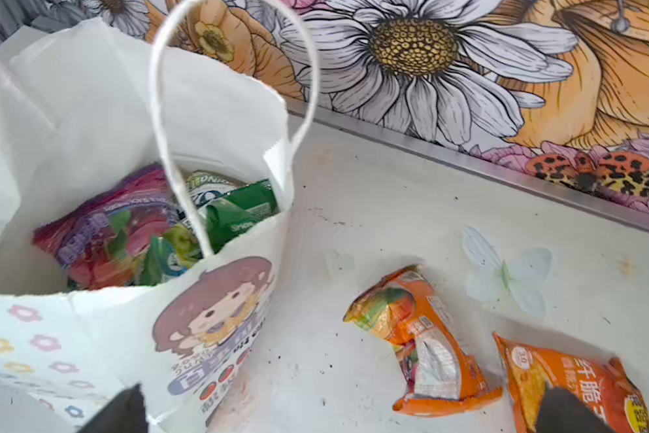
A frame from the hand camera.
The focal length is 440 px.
<question>Robot, how far forward along the gripper's axis is the purple-pink snack at <108, 229> from your fingertips?
1: 20.4cm 2: 4.0cm 3: 6.9cm 4: 11.9cm</question>
<answer>1</answer>
<question>The purple-pink snack at <108, 229>, relative to the gripper: left side or right side?
1: left 2: right</question>
<answer>1</answer>
<question>how far is the bag at <33, 337> in front of gripper along the direction its pointing
1: 16.9cm 2: 9.3cm</question>
<answer>2</answer>
<question>Please say whether the bag at <33, 337> lies to the right of the robot's hand.
1: Yes 2: No</question>
<answer>2</answer>
